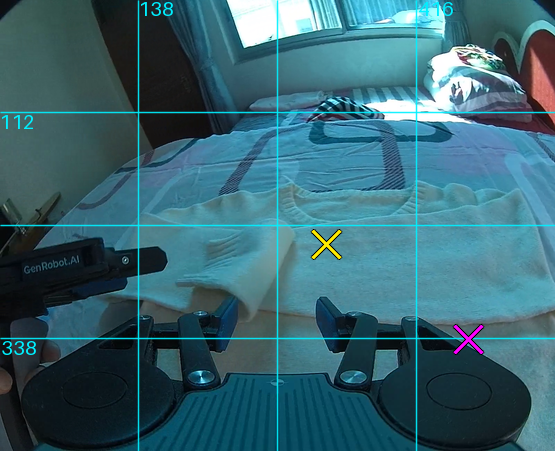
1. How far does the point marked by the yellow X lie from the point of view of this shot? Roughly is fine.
Depth: 24 centimetres.
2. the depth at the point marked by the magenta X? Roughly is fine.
It's roughly 13 centimetres from the lens.
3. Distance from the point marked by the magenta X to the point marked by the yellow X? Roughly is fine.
They're about 15 centimetres apart.
